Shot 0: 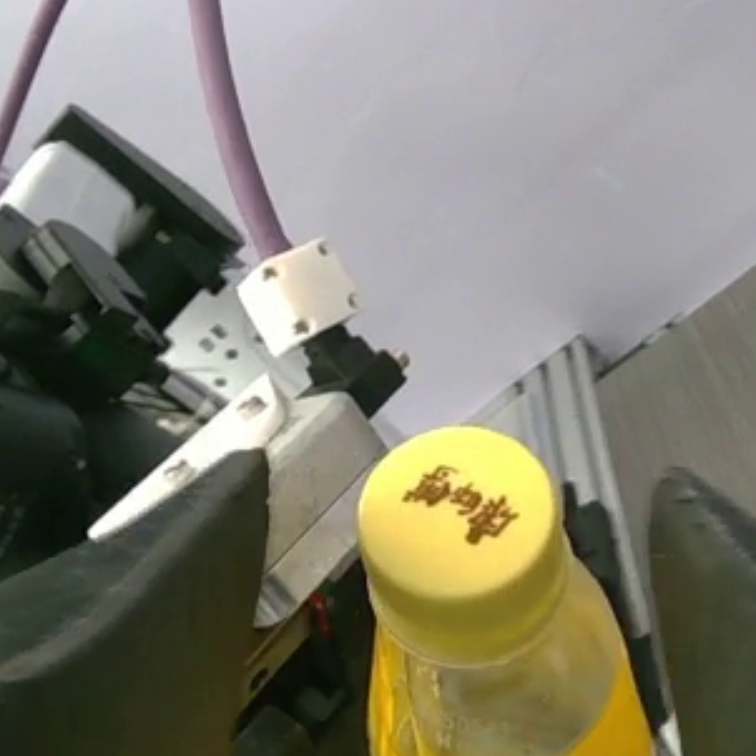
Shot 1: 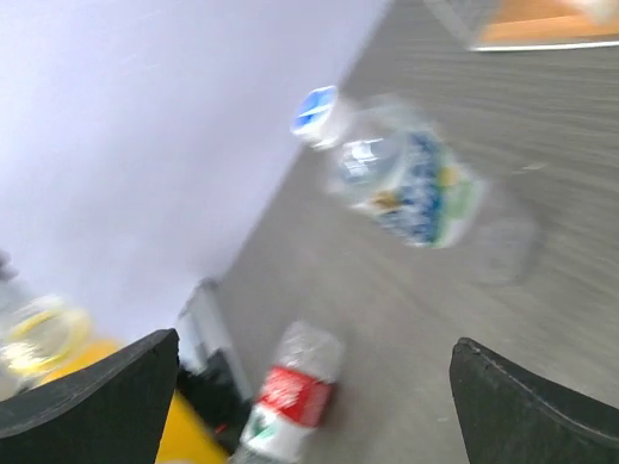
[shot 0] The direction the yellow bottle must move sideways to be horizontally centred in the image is left.
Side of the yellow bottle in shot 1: left.
